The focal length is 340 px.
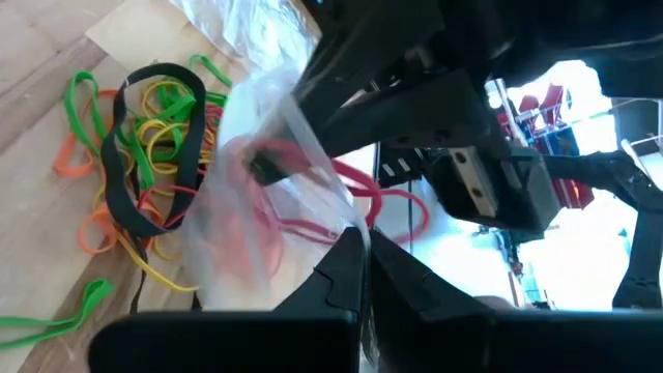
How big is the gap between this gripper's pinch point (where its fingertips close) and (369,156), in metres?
0.52

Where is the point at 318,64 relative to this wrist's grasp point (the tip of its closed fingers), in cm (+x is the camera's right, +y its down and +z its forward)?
(-1.6, -6.7, 1.9)

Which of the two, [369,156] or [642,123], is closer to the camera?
[369,156]

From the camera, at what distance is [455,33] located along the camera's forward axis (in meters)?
0.12

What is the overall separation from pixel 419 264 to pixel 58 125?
0.25 m

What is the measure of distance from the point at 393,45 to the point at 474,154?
0.06 m

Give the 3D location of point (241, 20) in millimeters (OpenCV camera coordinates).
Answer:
(-113, -208, 410)

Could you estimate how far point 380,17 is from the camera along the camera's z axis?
0.349ft

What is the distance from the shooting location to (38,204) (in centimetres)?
19.6

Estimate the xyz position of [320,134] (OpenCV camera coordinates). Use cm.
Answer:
(-0.4, -1.9, 11.4)

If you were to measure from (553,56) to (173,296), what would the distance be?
26.6cm

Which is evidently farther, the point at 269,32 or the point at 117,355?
the point at 269,32

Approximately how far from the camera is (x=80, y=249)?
0.21 m

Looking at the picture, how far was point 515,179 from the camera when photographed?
0.14 meters

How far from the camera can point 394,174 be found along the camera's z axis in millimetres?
860

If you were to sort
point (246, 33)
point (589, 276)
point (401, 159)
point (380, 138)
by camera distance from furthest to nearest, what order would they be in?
point (589, 276) → point (401, 159) → point (246, 33) → point (380, 138)

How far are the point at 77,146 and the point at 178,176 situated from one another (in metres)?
0.07

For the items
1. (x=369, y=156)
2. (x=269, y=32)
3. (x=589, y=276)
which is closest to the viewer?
(x=269, y=32)

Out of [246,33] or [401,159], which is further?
[401,159]

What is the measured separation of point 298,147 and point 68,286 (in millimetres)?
182

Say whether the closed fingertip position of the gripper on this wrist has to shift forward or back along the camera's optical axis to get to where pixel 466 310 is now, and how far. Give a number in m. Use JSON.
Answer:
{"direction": "back", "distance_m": 0.052}

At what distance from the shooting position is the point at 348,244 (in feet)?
0.30

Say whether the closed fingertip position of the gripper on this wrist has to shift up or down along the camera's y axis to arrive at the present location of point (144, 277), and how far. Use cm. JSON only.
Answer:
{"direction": "down", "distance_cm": 4.2}

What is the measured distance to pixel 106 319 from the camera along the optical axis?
20.7cm

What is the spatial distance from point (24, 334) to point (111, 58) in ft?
0.65

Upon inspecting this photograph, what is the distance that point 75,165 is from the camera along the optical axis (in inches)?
8.51

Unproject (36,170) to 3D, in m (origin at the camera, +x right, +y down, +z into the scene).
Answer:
(-0.179, -0.012, 0.200)
